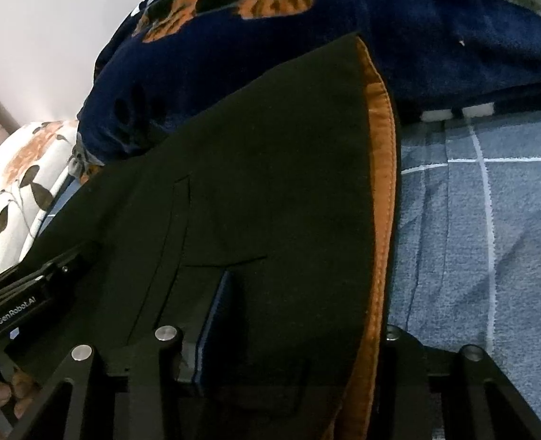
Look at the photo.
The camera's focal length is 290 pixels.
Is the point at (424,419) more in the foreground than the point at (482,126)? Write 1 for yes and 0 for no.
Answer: 1
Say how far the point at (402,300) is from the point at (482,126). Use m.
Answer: 0.125 m
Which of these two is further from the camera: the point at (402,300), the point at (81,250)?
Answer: the point at (81,250)
